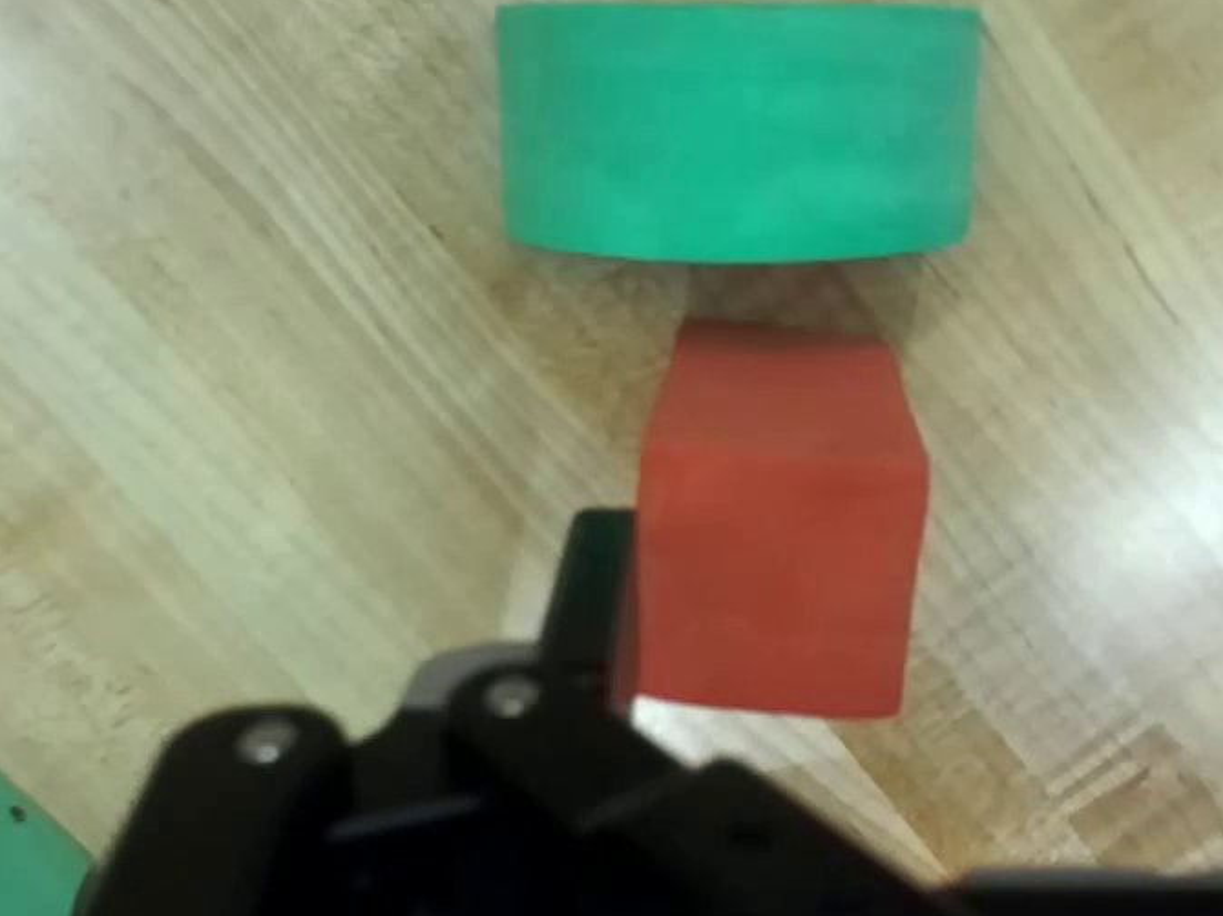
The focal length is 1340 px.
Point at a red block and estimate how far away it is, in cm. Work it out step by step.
Pixel: (785, 455)
Edges: (637, 505), (921, 536)
Size in pixels = sqrt((921 - 637)**2 + (536 - 505)**2) = 286 px
Physical size ~ 3.6 cm
Distance = focal length * physical size / size in pixels = 1340 * 3.6 / 286 = 16.9 cm
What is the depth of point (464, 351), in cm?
24.6
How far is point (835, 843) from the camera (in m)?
0.089
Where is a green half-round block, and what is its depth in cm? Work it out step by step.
Pixel: (721, 132)
Edges: (502, 133), (972, 133)
Size in pixels = 972 - 502 = 470 px
Physical size ~ 7.5 cm
Distance = focal length * physical size / size in pixels = 1340 * 7.5 / 470 = 21.4 cm
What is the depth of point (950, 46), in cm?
20.7
